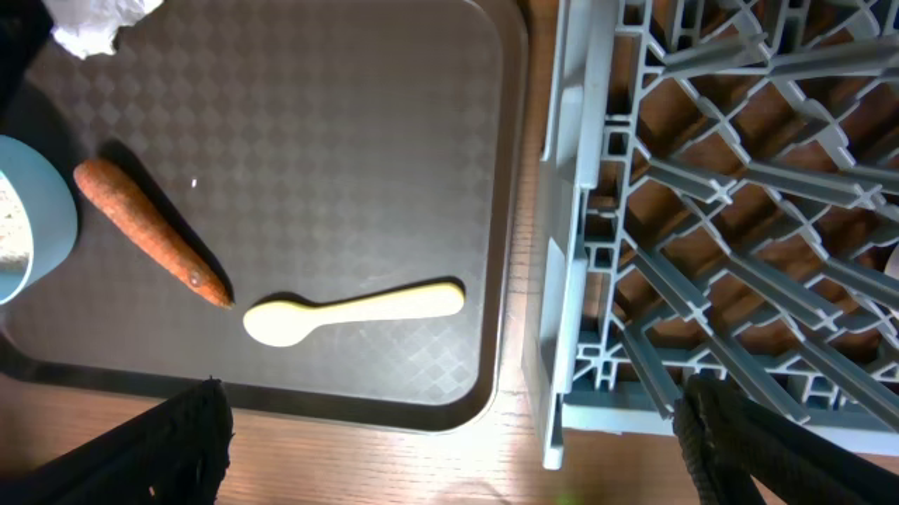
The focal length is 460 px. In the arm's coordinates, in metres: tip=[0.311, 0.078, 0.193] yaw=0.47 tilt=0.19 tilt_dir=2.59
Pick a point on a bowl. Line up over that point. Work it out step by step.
Bowl: pixel (33, 176)
Going straight down, the gripper lands at: (479, 222)
Gap right in the image: about -0.283 m
Gap up in the image: about 0.027 m
Image right, in the arm's axes = (cos(yaw), sin(yaw)) = (cos(0.47), sin(0.47)) = (0.892, 0.453)
Image up, in the arm's axes = (-sin(yaw), cos(yaw)) = (-0.453, 0.892)
Move = gap right * image right + gap up * image up = -0.283 * (0.892, 0.453) + 0.027 * (-0.453, 0.892) = (-0.265, -0.104) m
New position = tip + move = (0.311, 0.078) + (-0.265, -0.104) = (0.046, -0.026) m
Distance to move = sqrt((-0.265)^2 + (-0.104)^2) = 0.285 m
Lined up already (within 0.02 m)? 0.285 >= 0.02, so no
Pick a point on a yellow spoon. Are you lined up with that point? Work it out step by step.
Yellow spoon: pixel (278, 321)
Going straight down, the gripper lands at: (479, 222)
Gap right in the image: about -0.139 m
Gap up in the image: about -0.075 m
Image right, in the arm's axes = (cos(yaw), sin(yaw)) = (cos(0.47), sin(0.47)) = (0.892, 0.453)
Image up, in the arm's axes = (-sin(yaw), cos(yaw)) = (-0.453, 0.892)
Move = gap right * image right + gap up * image up = -0.139 * (0.892, 0.453) + (-0.075) * (-0.453, 0.892) = (-0.090, -0.130) m
New position = tip + move = (0.311, 0.078) + (-0.090, -0.130) = (0.221, -0.052) m
Distance to move = sqrt((-0.090)^2 + (-0.130)^2) = 0.158 m
Lined up (within 0.02 m)? 0.158 >= 0.02, so no
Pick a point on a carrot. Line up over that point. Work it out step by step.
Carrot: pixel (107, 187)
Going straight down, the gripper lands at: (479, 222)
Gap right in the image: about -0.234 m
Gap up in the image: about 0.020 m
Image right, in the arm's axes = (cos(yaw), sin(yaw)) = (cos(0.47), sin(0.47)) = (0.892, 0.453)
Image up, in the arm's axes = (-sin(yaw), cos(yaw)) = (-0.453, 0.892)
Move = gap right * image right + gap up * image up = -0.234 * (0.892, 0.453) + 0.020 * (-0.453, 0.892) = (-0.218, -0.088) m
New position = tip + move = (0.311, 0.078) + (-0.218, -0.088) = (0.093, -0.010) m
Distance to move = sqrt((-0.218)^2 + (-0.088)^2) = 0.235 m
Lined up already (within 0.02 m)? 0.235 >= 0.02, so no
